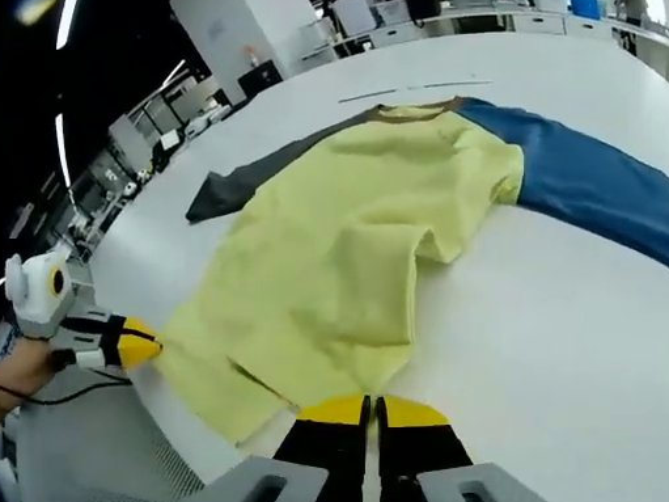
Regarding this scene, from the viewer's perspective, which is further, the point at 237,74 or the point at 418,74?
the point at 237,74

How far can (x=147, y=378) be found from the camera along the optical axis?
0.244 meters

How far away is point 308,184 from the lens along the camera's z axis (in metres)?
0.279

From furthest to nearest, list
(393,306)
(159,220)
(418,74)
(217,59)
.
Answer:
(217,59) > (159,220) > (418,74) > (393,306)

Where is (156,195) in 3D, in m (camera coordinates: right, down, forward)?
(-0.620, -0.193, 0.803)

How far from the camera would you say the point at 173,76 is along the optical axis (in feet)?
14.353

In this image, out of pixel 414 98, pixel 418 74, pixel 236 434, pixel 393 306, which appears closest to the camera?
pixel 393 306

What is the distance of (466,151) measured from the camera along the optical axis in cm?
18.1

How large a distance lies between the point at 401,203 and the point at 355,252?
0.051 metres

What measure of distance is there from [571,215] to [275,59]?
10.151 feet

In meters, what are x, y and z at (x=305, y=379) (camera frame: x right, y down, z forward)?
(-0.019, 0.077, 0.154)

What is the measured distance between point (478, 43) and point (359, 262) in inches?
28.72

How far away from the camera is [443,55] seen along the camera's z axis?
0.490 metres

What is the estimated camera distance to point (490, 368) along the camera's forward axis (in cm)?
11.1

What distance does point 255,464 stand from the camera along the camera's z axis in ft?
0.178

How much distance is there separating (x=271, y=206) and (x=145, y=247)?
41.5cm

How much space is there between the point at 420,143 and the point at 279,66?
9.679ft

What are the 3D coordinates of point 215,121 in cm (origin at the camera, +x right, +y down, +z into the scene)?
(-65.5, -69.2, 127.6)

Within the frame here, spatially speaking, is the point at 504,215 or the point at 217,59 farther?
the point at 217,59

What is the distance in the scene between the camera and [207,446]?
158 millimetres

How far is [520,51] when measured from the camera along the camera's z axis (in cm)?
38.0

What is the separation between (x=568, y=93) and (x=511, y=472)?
1.388 ft

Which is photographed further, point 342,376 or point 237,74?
point 237,74
